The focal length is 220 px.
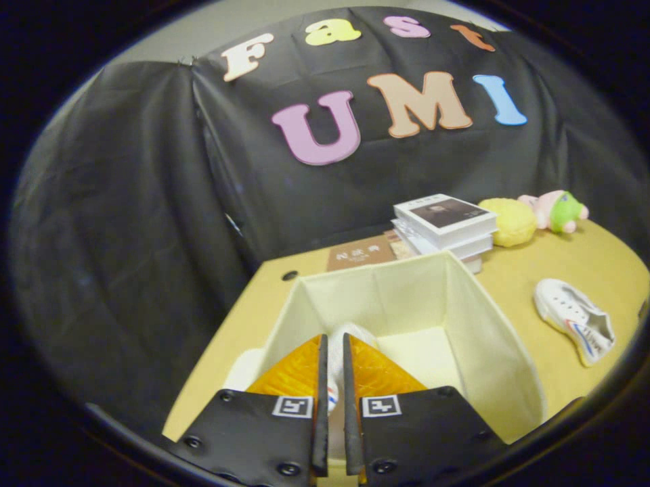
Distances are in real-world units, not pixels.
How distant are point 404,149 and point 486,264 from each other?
1.653 feet

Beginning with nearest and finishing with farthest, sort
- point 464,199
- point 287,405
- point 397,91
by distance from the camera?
point 287,405, point 397,91, point 464,199

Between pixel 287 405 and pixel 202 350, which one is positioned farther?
pixel 202 350

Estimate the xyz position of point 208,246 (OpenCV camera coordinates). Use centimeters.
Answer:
(-39.8, 0.8, 68.8)

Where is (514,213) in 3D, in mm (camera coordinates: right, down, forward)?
(438, -87, 370)

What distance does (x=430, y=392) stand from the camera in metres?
0.059

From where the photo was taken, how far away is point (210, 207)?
68.6 cm

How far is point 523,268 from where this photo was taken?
31.9 cm

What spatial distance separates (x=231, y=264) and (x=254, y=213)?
0.233 m

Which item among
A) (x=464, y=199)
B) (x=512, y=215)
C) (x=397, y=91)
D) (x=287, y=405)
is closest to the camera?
(x=287, y=405)

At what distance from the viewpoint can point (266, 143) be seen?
68.1 centimetres

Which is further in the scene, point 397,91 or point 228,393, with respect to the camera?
point 397,91

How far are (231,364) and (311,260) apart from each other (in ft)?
1.340

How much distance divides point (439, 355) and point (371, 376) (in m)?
0.219

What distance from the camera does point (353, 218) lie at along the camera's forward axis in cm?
79.5

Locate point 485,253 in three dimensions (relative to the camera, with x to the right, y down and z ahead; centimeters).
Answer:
(36.8, 2.4, 41.6)

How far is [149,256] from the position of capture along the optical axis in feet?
1.620

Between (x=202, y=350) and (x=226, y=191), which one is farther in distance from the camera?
(x=226, y=191)

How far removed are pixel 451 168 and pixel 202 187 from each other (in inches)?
34.24

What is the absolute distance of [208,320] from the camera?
0.649 metres

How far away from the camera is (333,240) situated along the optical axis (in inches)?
32.58

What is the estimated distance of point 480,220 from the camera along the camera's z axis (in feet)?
1.184

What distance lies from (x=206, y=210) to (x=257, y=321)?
0.460 metres
